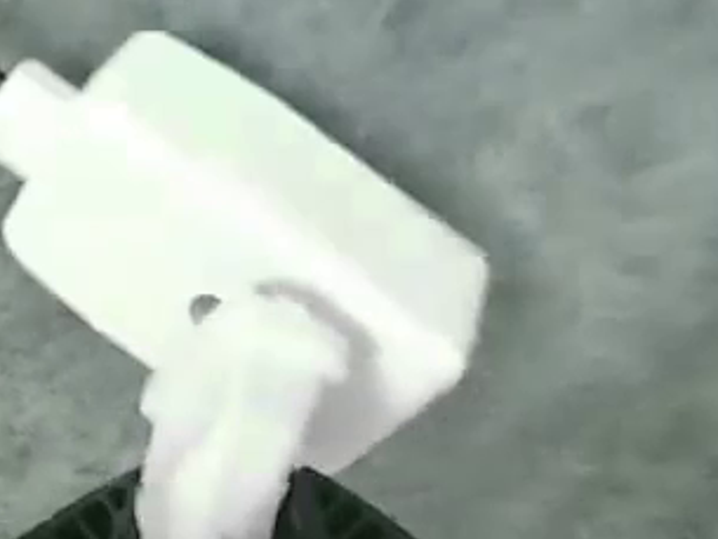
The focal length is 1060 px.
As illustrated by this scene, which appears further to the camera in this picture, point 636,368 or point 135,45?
point 636,368

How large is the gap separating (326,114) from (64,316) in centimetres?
4.5

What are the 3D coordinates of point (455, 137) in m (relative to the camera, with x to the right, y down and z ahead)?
(0.011, -0.016, 0.128)

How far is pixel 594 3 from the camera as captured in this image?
122mm

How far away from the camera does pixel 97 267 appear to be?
0.398 ft

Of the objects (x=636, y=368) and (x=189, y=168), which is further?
(x=636, y=368)

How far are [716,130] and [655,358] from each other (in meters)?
0.031

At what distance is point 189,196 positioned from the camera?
4.42 inches

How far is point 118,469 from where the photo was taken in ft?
0.493

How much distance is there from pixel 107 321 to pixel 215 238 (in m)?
0.020

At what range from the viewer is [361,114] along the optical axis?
0.417 ft

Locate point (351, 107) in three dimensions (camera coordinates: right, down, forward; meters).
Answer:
(-0.001, -0.019, 0.126)

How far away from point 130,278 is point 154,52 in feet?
0.083

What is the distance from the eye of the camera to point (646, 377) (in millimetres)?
143

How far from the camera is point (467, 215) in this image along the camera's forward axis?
0.133 m

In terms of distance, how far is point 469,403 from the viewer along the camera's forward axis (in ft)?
0.476

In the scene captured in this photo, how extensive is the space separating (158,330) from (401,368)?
0.028 m

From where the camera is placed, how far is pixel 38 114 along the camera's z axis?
0.372 feet

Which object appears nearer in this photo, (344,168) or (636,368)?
(344,168)

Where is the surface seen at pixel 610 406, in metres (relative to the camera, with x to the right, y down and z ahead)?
(0.034, 0.018, 0.145)

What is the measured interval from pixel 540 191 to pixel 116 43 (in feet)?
0.175
